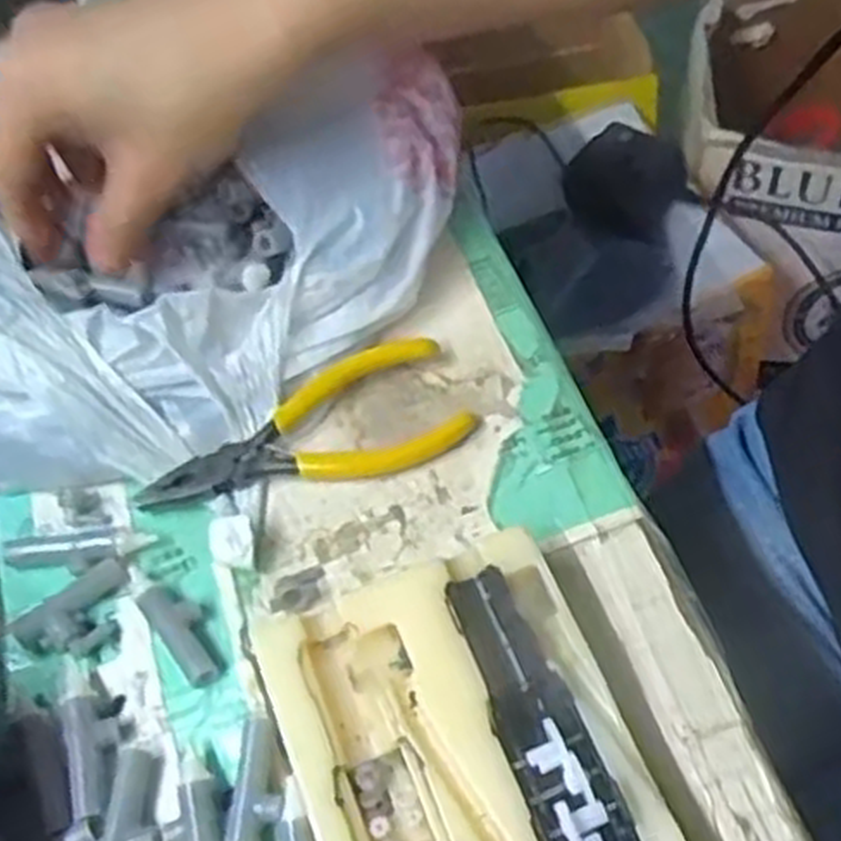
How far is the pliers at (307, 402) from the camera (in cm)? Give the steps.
Edge pixels: (143, 490), (441, 354)
True span parallel to the image plane ≈ 11.4 cm
Span in the image = √((441 - 143)² + (490 - 354)²) = 328 px
Focal length ≈ 990 px
Distance = focal length × true span / span in the image = 990 × 11.4 / 328 = 34.4 cm
